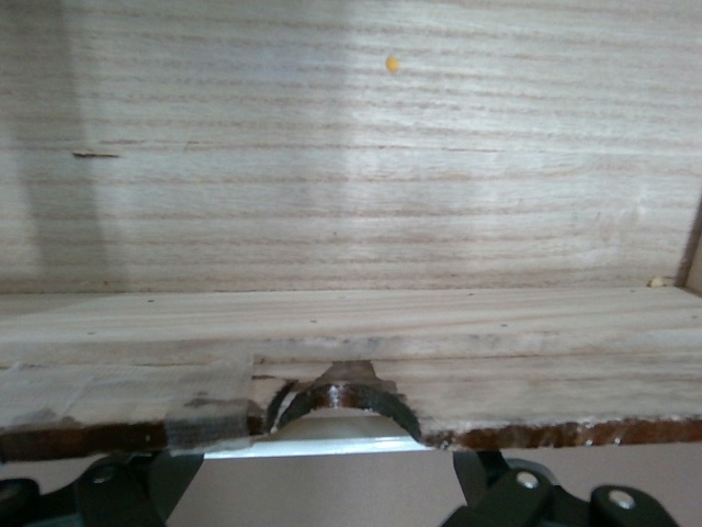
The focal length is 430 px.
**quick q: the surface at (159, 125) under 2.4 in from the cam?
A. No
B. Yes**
A

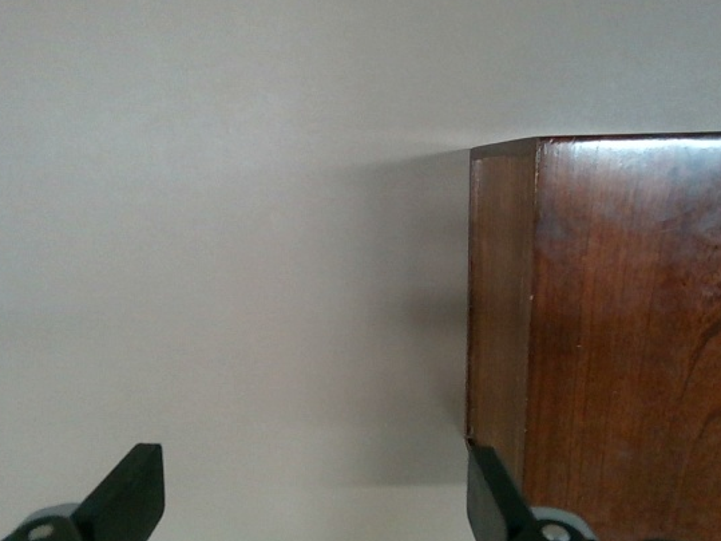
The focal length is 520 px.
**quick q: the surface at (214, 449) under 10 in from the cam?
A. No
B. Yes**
A

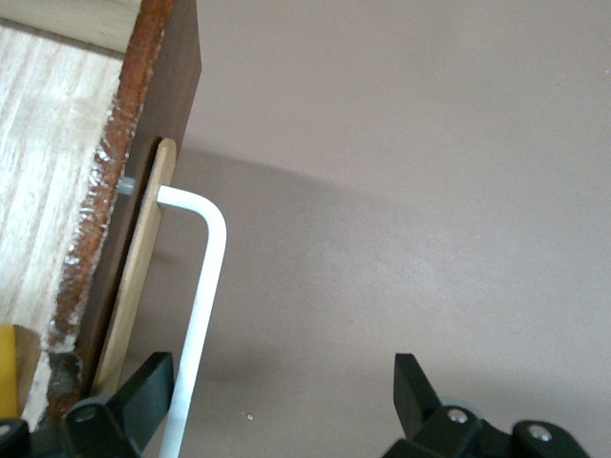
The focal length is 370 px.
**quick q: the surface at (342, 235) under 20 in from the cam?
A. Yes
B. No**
A

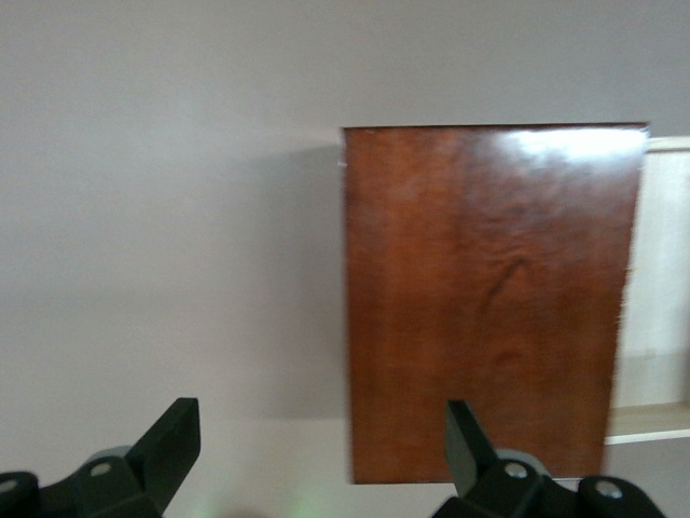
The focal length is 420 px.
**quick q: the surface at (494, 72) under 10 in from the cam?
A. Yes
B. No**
B

